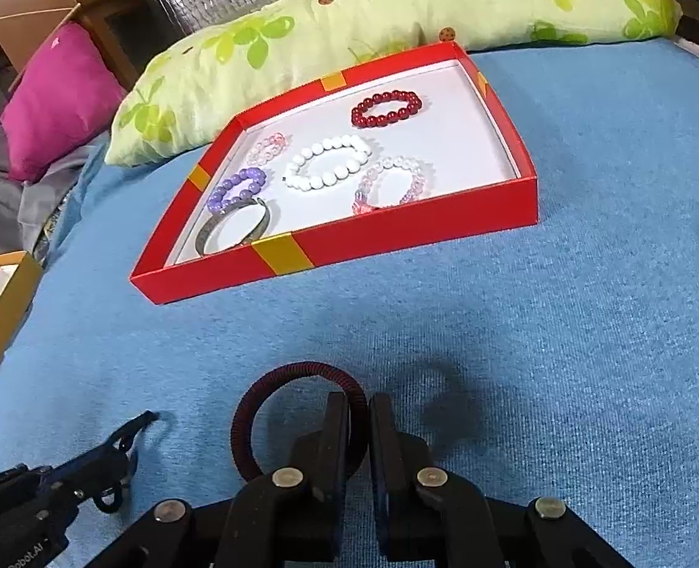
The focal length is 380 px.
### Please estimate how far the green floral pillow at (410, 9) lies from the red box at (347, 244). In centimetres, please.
30.8 centimetres

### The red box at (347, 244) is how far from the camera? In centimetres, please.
20.0 centimetres

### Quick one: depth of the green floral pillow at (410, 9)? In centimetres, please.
32.6 centimetres

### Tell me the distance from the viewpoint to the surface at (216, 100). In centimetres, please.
42.7 centimetres

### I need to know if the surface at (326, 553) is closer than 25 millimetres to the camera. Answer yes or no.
no

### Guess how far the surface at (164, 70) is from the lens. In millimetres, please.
469 millimetres

